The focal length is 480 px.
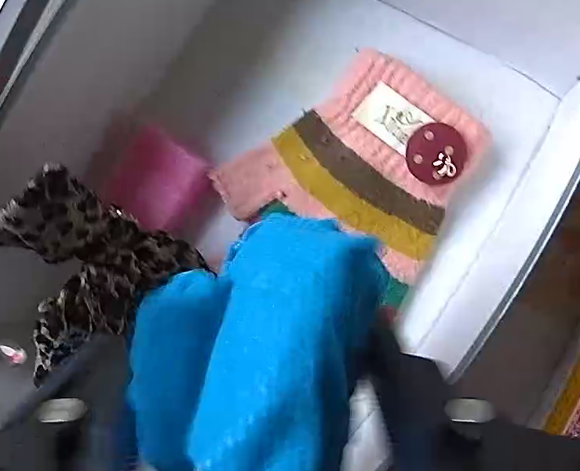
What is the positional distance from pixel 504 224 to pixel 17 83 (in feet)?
0.73

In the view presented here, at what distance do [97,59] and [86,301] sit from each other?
4.33 inches

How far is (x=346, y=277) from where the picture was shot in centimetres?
9.7

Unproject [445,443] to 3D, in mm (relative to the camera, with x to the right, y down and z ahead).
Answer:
(26, 35, 73)

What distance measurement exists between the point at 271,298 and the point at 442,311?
147 millimetres

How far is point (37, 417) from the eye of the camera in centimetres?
7.3

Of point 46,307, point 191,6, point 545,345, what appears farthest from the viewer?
point 191,6

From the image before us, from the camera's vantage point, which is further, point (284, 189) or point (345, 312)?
point (284, 189)

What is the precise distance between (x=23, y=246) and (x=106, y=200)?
0.236 ft

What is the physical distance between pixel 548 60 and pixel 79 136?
9.00 inches

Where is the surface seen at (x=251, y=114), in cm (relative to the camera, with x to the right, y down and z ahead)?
(-2.0, -6.4, 24.8)

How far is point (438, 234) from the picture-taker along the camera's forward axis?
0.23 m

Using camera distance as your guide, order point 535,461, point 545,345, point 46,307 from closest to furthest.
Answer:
point 535,461 < point 46,307 < point 545,345

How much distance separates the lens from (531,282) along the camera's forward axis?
0.722ft

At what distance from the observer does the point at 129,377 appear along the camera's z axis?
0.09 meters

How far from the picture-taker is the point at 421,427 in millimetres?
75

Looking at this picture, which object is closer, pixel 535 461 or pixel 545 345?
pixel 535 461

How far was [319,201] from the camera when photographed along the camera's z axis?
0.747 ft

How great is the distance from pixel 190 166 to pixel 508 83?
0.545 ft

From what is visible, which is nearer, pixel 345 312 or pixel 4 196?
pixel 345 312

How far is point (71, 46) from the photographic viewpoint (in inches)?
7.13

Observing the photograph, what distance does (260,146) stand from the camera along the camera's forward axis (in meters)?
0.24

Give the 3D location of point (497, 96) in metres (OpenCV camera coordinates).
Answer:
(0.105, -0.068, 0.221)
